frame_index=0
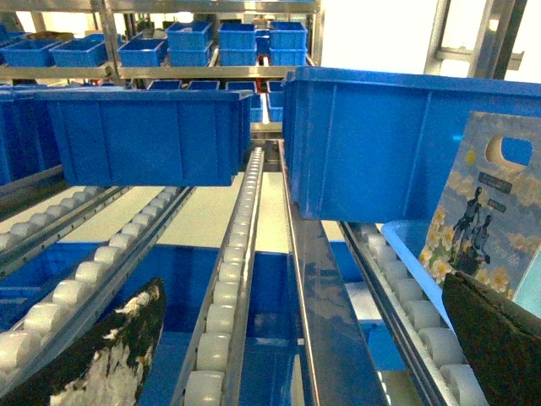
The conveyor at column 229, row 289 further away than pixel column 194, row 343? Yes.
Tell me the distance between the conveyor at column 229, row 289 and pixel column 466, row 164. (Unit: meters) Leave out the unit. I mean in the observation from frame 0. 0.233
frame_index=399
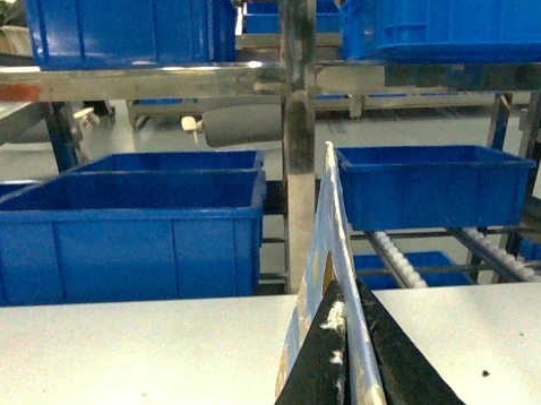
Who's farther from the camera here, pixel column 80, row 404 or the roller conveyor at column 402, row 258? roller conveyor at column 402, row 258
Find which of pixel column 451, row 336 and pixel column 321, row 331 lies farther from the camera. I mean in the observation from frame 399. pixel column 451, row 336
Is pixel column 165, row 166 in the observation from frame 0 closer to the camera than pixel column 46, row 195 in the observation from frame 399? Yes.
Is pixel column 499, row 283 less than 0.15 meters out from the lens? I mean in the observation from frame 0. No.
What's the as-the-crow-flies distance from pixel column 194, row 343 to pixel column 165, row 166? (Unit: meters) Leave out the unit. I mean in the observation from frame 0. 0.429
